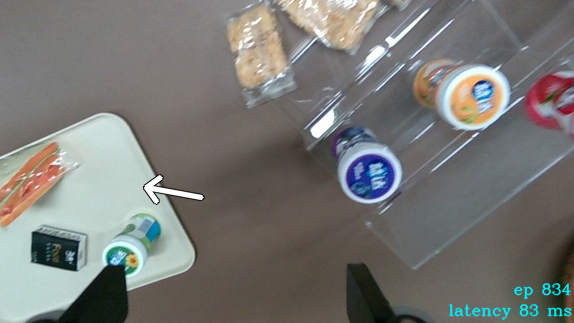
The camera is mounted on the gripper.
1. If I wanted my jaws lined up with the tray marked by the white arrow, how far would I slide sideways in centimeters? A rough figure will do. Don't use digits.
sixteen centimetres to the left
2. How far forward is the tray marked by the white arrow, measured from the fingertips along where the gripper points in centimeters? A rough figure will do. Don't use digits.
thirty-eight centimetres
